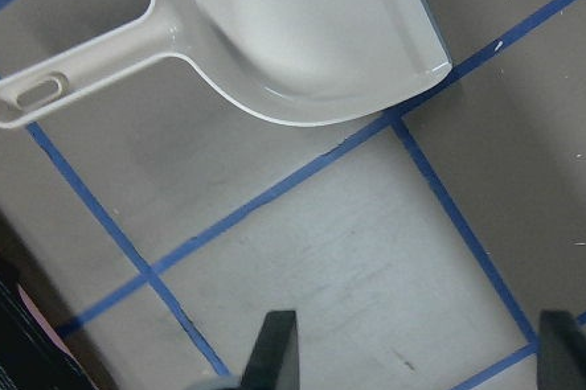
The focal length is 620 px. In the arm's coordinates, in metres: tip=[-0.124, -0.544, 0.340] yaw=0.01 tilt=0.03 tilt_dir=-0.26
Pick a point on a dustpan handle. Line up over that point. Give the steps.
Dustpan handle: pixel (53, 83)
Where the gripper would land: (388, 140)
Gap right in the picture ≈ -0.214 m
Gap up in the picture ≈ 0.054 m
Picture right, in the arm's axes = (cos(yaw), sin(yaw)) = (cos(0.01), sin(0.01)) = (1.000, 0.010)
Picture up, in the arm's axes = (-sin(yaw), cos(yaw)) = (-0.010, 1.000)
Move = gap right × picture right + gap up × picture up = -0.214 × (1.000, 0.010) + 0.054 × (-0.010, 1.000) = (-0.215, 0.052) m
New position = tip + move = (-0.124, -0.544) + (-0.215, 0.052) = (-0.339, -0.492) m
Length of the move = √((-0.215)² + 0.052²) = 0.221 m
Lined up to begin with (within 0.02 m)? 0.221 ≥ 0.02, so no
